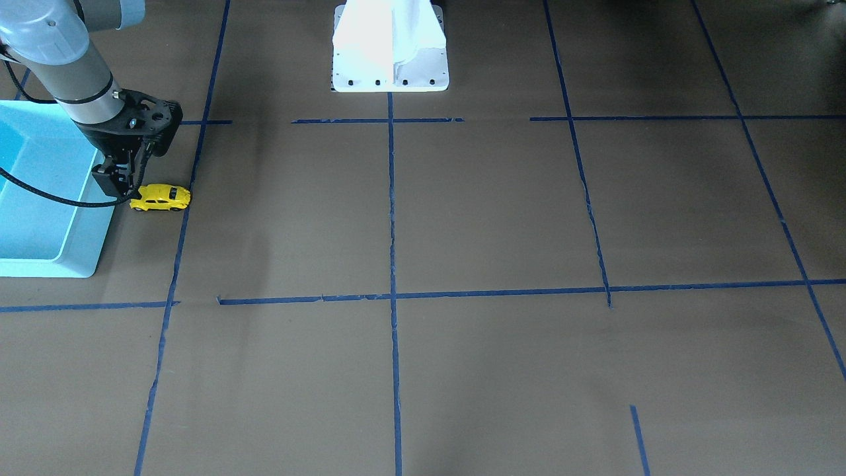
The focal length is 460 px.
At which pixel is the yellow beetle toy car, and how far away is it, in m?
(156, 196), 0.852 m
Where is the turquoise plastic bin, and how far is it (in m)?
(43, 147), 0.921 m
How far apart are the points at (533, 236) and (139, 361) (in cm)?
74.1
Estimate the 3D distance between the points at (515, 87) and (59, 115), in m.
0.941
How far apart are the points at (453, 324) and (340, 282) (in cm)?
22.1
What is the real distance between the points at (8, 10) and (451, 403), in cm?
76.4
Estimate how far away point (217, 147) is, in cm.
95.4
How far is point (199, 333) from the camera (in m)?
0.791
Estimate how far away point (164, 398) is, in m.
0.750
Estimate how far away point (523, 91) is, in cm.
105.0
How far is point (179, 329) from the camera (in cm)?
79.2
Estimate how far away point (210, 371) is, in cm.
76.6
